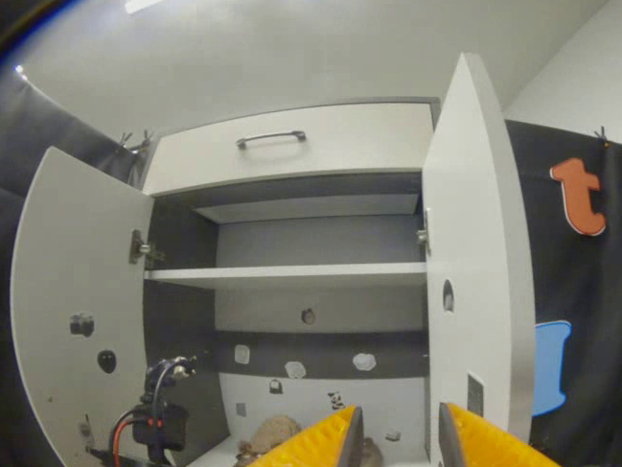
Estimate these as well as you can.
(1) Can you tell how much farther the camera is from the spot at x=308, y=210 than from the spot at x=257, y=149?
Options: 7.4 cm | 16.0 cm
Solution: 16.0 cm
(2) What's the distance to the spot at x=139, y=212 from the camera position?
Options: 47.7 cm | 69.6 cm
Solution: 47.7 cm
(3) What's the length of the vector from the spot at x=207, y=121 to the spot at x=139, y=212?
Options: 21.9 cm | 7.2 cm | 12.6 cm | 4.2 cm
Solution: 21.9 cm
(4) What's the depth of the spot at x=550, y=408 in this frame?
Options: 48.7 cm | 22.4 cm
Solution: 48.7 cm
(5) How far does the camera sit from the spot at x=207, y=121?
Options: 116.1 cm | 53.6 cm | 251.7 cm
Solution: 53.6 cm
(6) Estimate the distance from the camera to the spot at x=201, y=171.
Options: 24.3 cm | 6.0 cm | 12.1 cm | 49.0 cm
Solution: 49.0 cm
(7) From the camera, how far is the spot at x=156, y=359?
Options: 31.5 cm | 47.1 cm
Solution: 47.1 cm
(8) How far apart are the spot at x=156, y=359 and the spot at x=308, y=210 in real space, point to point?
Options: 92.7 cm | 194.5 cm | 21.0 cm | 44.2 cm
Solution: 44.2 cm
